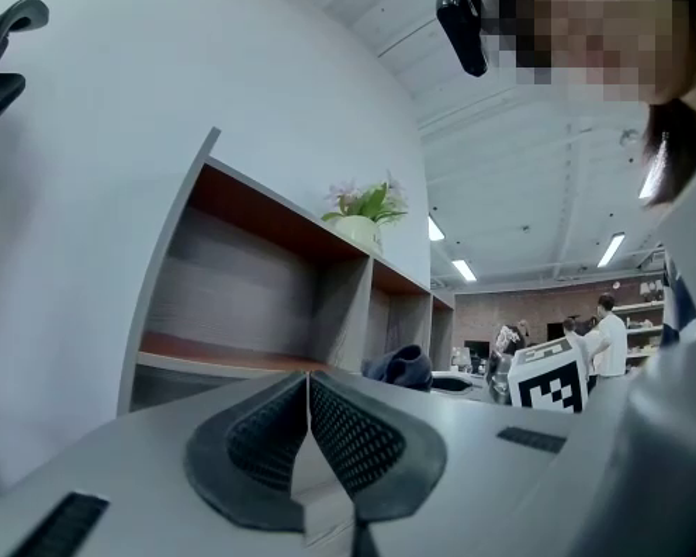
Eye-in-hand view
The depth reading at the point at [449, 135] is 180.1 centimeters.
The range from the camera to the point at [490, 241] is 325.7 centimeters.
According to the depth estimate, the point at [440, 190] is 250.0 centimeters from the camera.
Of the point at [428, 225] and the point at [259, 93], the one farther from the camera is the point at [428, 225].
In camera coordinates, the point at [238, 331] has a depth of 32.5 centimeters.
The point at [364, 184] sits 68.0 centimeters from the camera.
